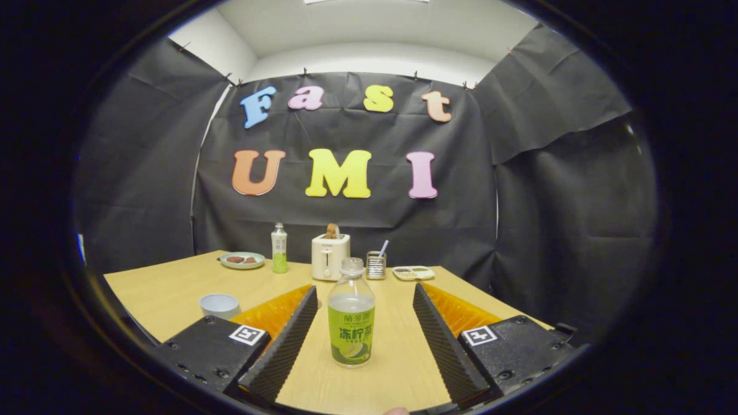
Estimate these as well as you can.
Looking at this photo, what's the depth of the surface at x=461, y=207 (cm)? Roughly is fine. 91
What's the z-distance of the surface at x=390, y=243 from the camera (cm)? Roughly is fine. 93
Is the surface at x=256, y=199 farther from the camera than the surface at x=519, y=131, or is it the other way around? surface at x=256, y=199
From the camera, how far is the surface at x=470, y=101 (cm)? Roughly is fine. 96
